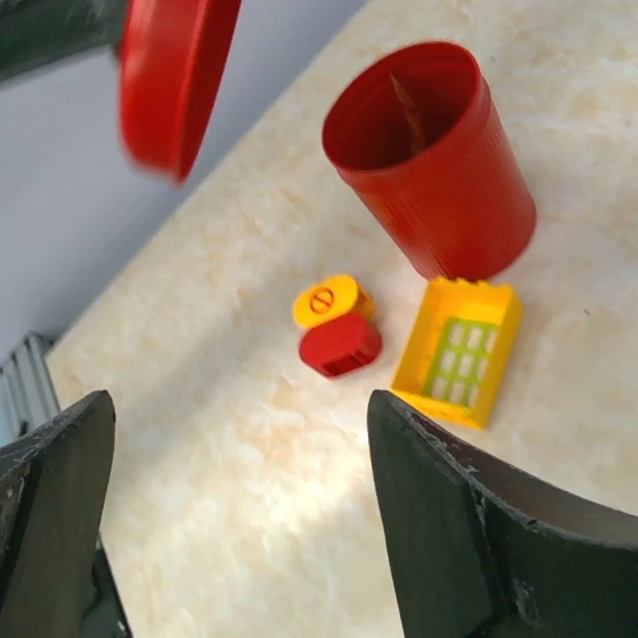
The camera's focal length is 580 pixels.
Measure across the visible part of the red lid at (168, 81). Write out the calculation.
True size ≈ 3.1 cm
Edge pixels: (120, 69), (216, 93)
Size in pixels = √((216 - 120)² + (93 - 69)²) = 99 px
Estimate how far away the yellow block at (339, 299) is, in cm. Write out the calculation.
True size ≈ 6.7 cm
Edge pixels: (293, 306), (367, 295)
Size in pixels = √((367 - 293)² + (306 - 295)²) = 75 px
Depth = focal length × true size / size in pixels = 580 × 6.7 / 75 = 51.8 cm
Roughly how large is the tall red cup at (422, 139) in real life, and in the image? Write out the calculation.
True size ≈ 17.5 cm
Edge pixels: (373, 66), (506, 265)
Size in pixels = √((506 - 373)² + (265 - 66)²) = 239 px
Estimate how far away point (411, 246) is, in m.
0.426
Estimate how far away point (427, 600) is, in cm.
9.9
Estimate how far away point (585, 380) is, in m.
0.376
